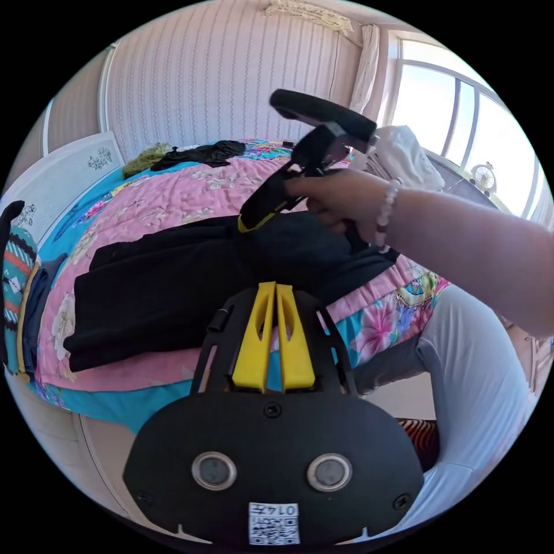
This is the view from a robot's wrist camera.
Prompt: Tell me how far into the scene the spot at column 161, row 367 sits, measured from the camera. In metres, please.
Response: 0.148m

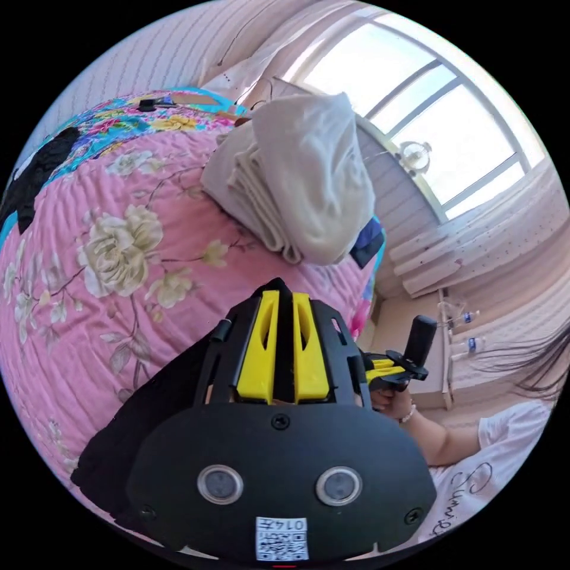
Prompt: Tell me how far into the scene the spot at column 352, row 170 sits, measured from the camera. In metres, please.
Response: 0.296m

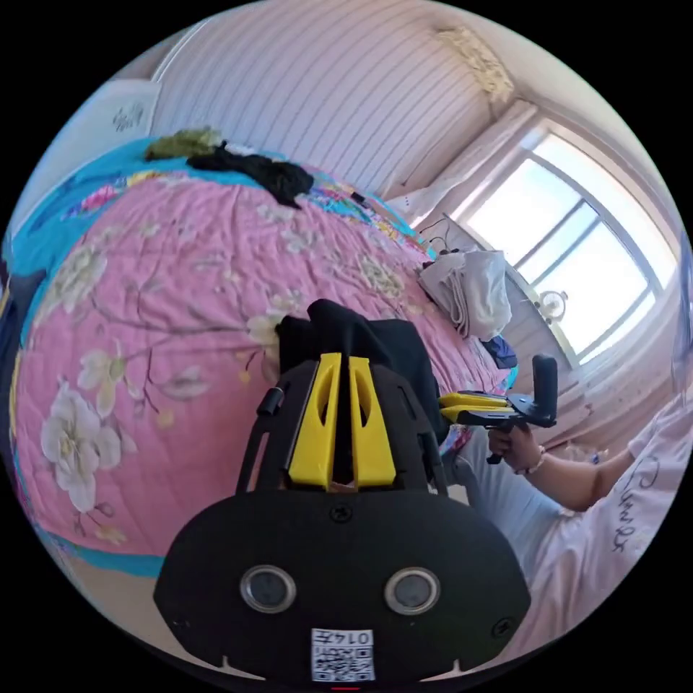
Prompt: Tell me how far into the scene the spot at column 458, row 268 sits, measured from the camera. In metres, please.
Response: 0.596m

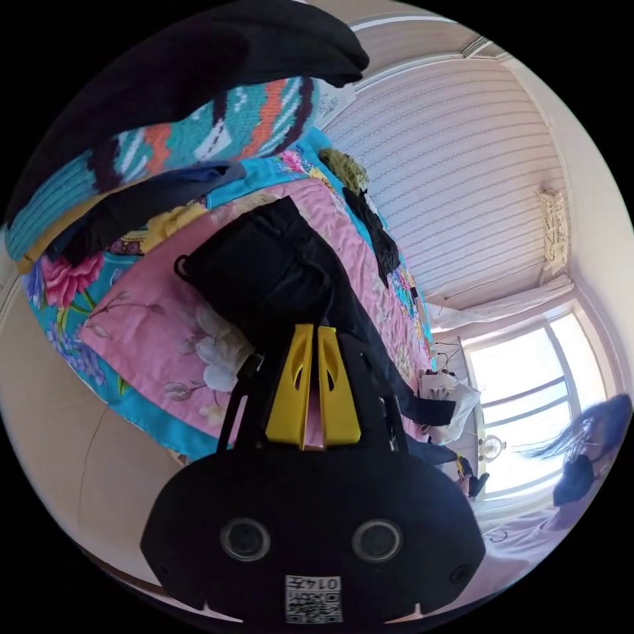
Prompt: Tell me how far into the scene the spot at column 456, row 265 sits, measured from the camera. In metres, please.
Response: 1.765m

